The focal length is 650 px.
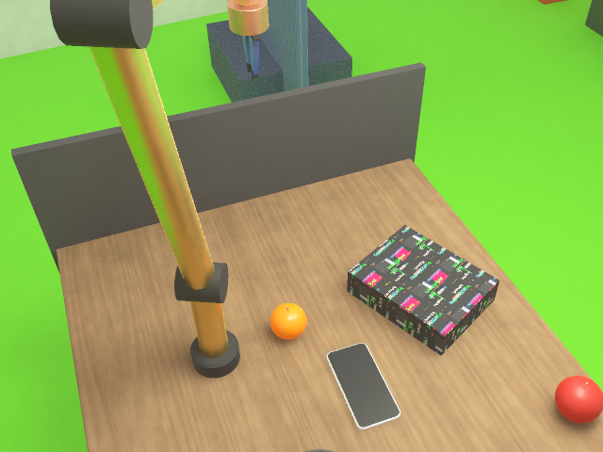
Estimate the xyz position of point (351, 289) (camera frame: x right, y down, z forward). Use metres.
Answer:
(0.089, 0.112, 1.150)

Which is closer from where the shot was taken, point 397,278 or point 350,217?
point 397,278

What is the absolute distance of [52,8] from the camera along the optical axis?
20.51 inches

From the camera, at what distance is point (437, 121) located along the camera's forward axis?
2697 mm

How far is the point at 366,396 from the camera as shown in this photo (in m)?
1.000

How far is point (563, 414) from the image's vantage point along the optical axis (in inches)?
37.49

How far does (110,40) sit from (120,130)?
0.638m

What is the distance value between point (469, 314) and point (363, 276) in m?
0.188

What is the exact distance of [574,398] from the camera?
933mm

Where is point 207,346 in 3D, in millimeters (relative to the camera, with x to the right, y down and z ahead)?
(-143, 184, 1007)

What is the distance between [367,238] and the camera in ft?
4.143

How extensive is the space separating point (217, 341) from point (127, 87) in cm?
51.2

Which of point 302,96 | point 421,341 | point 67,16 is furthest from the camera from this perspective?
point 302,96

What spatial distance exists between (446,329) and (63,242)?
2.387 ft

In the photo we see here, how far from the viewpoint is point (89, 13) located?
1.705ft

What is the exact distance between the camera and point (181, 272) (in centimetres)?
89.0

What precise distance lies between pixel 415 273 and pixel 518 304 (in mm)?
193

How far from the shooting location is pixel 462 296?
3.550 ft

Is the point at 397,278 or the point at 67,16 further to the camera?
the point at 397,278

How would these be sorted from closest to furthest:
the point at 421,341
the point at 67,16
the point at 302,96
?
the point at 67,16 → the point at 421,341 → the point at 302,96

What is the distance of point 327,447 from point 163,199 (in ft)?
1.498

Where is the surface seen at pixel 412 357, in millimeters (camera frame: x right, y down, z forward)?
(181, 215, 1060)
